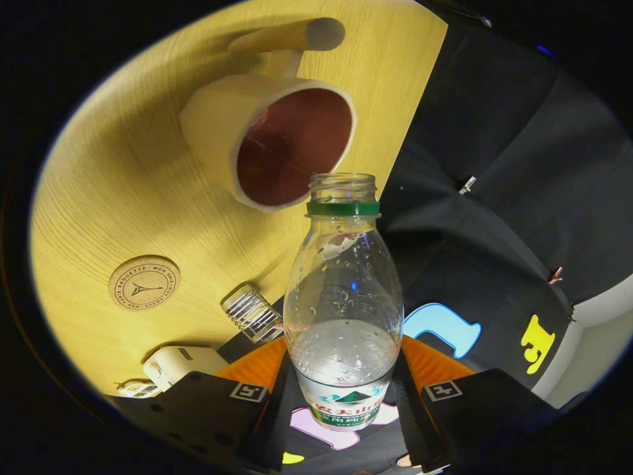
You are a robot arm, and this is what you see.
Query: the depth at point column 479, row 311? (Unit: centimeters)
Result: 55.8 centimeters or so.
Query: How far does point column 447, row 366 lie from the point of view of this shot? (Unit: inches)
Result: That's 2.9 inches.
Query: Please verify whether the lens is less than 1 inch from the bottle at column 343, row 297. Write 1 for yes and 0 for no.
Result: 0
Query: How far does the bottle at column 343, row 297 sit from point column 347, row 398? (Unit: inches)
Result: Estimated: 2.8 inches.
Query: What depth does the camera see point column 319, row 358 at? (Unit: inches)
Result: Roughly 3.5 inches.
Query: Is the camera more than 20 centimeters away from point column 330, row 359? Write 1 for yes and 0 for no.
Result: 0
